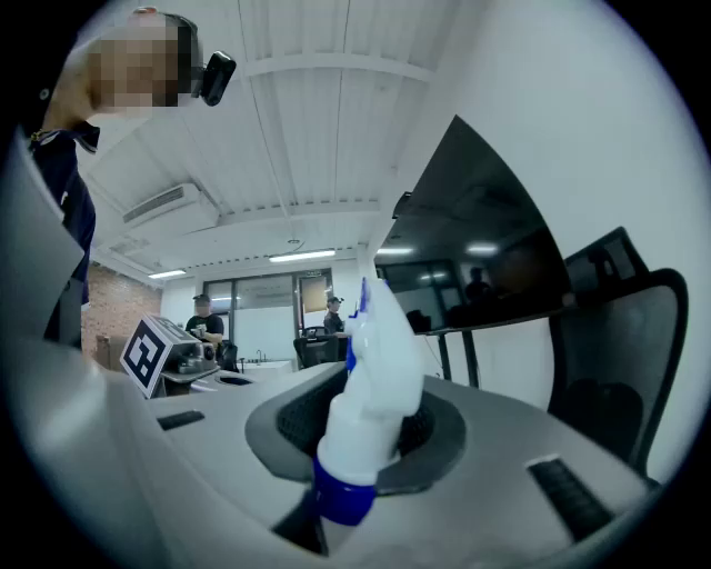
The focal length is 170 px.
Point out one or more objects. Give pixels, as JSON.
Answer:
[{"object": "bottle", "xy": [372, 361]}]

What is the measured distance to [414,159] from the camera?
1.305 metres

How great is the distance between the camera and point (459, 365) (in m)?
1.070

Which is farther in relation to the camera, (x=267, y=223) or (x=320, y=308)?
(x=320, y=308)

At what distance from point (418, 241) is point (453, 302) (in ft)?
1.051

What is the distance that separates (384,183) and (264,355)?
12.889ft

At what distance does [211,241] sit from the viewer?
2744mm

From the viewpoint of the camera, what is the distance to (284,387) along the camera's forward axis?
0.070 m

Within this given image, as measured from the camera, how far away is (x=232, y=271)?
11.629ft

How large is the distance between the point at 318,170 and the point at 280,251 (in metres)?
2.202

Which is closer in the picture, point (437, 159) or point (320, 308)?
point (437, 159)

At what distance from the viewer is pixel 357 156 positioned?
5.523 feet

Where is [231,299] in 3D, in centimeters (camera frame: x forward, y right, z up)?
(338.5, -294.5, -39.4)

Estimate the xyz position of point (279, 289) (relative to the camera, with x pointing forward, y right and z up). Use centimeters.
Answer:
(355.1, -174.3, -15.2)

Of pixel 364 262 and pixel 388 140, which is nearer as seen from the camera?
pixel 388 140

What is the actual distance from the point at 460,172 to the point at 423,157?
1.055m

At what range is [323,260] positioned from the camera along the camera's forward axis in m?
3.735

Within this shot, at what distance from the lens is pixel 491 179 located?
33.6 centimetres
